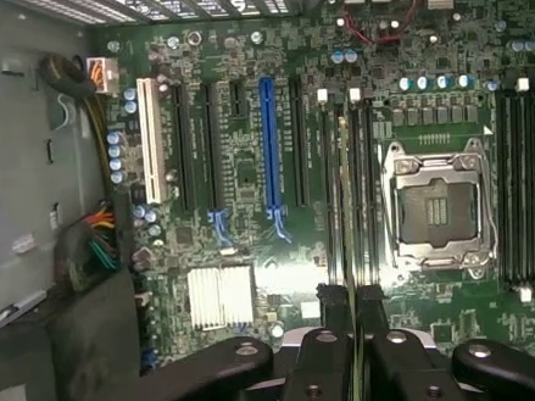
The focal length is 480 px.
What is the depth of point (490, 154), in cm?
34.5
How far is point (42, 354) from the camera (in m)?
0.233
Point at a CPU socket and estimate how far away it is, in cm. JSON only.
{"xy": [439, 218], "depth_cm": 34.6}
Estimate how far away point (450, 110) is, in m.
0.340
